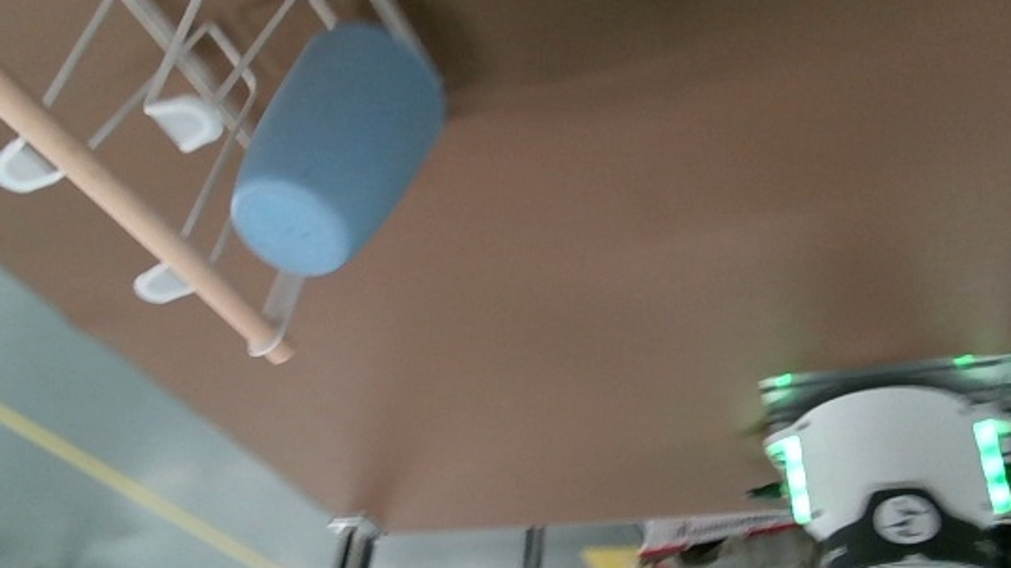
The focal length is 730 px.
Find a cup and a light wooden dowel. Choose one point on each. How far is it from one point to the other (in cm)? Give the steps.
Cup: pixel (336, 144), depth ≈ 29.8 cm
Light wooden dowel: pixel (78, 168), depth ≈ 26.8 cm
Offset in the image plane ≈ 9.2 cm
Depth offset = 29.8 - 26.8 = 3.0 cm
Total distance = sqrt(offset in the image plane^2 + depth offset^2) = sqrt(9.2^2 + 3.0^2) = 9.7 cm
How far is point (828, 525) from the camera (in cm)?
58.5
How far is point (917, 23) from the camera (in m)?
0.338
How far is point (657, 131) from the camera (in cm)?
40.8
